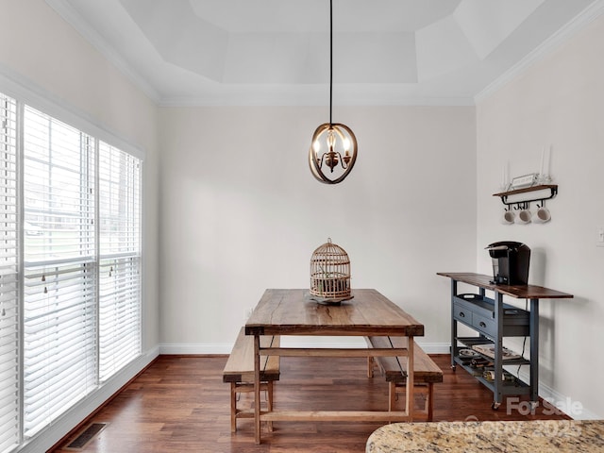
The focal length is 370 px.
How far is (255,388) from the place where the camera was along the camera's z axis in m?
2.17

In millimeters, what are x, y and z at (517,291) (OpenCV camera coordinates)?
(1436, 430, 2445)

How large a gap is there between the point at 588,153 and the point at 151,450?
10.7 feet

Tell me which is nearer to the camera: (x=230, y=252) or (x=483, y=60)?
(x=483, y=60)

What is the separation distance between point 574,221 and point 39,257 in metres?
3.31

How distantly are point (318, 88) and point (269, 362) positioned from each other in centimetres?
251

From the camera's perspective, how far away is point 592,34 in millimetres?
2326

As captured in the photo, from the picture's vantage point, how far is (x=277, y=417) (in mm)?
2209

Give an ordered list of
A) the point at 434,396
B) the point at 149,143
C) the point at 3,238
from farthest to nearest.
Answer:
1. the point at 149,143
2. the point at 434,396
3. the point at 3,238

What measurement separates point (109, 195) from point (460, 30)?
308cm

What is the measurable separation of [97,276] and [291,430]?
1708mm

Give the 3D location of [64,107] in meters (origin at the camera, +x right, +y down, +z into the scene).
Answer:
(-1.44, -0.73, 2.23)

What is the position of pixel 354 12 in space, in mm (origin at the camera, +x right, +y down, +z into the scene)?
(414, -1688, 2900)

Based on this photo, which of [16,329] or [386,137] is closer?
[16,329]

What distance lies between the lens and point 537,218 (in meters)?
2.80

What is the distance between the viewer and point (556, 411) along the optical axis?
2.59 metres

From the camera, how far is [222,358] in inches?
145

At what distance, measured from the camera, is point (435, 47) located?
3.17m

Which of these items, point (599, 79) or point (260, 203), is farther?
point (260, 203)

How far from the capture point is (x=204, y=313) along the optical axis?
3.75 meters

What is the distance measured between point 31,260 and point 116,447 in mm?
1204

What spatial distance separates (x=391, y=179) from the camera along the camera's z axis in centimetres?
377

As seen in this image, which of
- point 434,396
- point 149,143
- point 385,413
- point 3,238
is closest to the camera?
point 3,238
